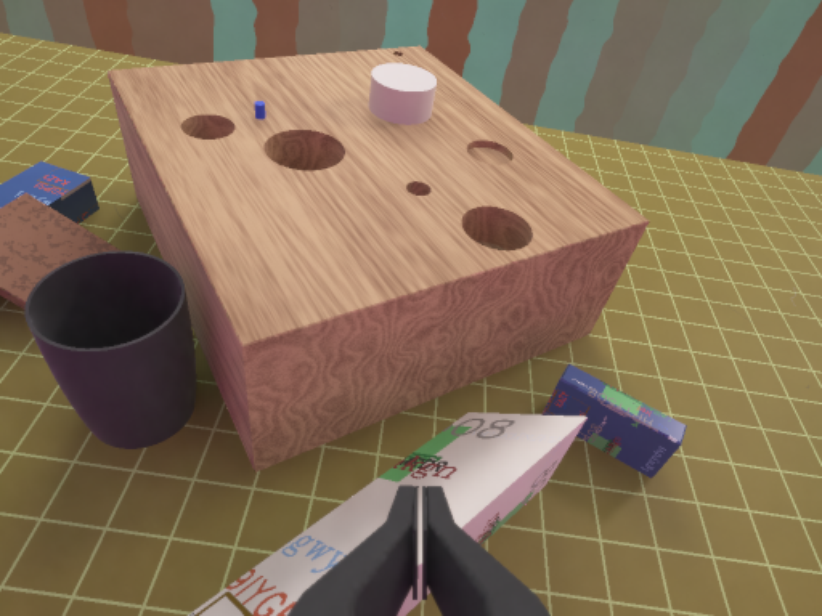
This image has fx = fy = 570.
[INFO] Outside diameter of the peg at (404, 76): 3cm
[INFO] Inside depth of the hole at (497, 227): 2cm
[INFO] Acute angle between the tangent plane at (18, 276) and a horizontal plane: 19 deg
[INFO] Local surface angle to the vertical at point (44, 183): 90 deg
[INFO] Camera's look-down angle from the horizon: 44 deg
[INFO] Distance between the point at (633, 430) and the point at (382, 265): 13cm
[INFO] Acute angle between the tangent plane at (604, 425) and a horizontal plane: 90 deg
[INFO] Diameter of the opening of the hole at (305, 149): 4cm
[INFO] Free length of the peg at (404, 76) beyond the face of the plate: 2cm
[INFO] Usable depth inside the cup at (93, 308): 6cm
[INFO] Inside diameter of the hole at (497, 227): 3cm
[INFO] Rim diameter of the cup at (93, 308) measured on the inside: 5cm
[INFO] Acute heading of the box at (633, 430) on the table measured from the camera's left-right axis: 32 deg
